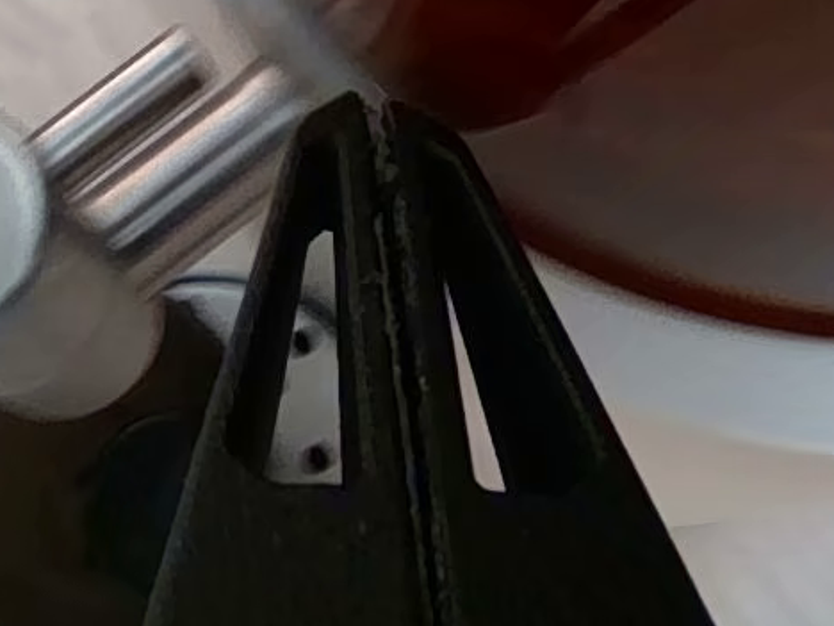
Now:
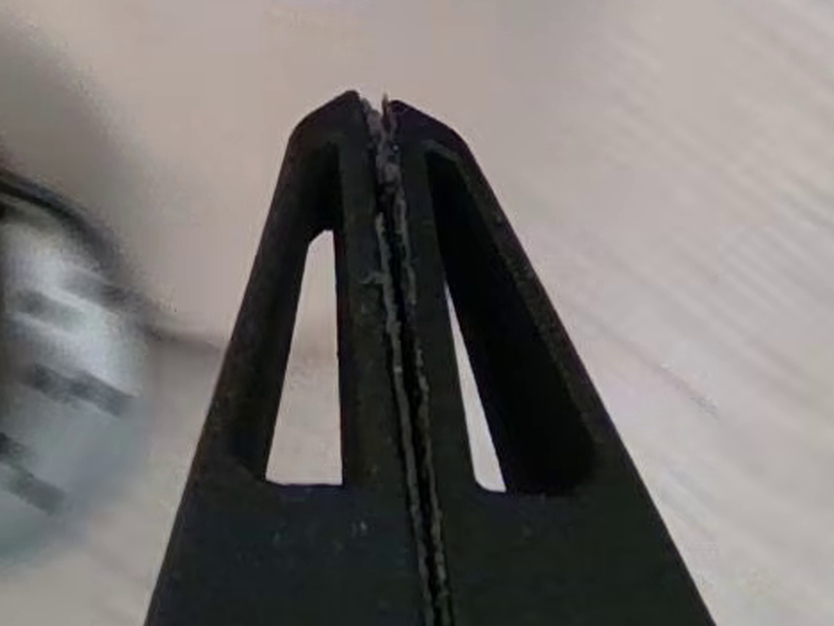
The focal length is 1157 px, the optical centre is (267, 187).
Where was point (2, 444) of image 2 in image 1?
hidden
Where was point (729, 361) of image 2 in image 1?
out of view
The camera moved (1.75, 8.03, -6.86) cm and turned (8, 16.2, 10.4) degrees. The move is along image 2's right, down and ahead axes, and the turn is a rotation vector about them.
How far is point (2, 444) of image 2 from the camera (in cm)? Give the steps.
Same point in image 1: hidden, so can't triangulate
Estimated depth ~ 34.6 cm
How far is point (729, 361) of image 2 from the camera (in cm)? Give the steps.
Same point in image 1: out of view, so can't triangulate
Estimated depth ~ 42.8 cm
